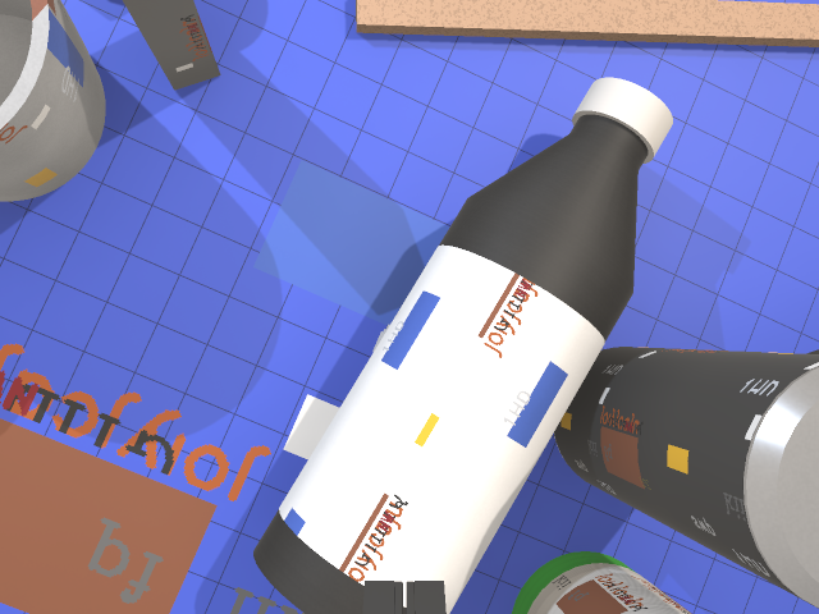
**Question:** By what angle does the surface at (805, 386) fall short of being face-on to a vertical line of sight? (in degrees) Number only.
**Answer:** 45

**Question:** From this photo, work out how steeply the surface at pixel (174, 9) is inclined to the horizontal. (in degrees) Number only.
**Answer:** 90

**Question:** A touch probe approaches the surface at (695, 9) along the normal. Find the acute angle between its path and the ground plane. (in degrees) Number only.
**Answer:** 90

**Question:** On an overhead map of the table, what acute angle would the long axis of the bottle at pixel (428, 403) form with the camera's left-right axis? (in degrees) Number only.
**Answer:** 59

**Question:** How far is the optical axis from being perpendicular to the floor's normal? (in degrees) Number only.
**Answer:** 83

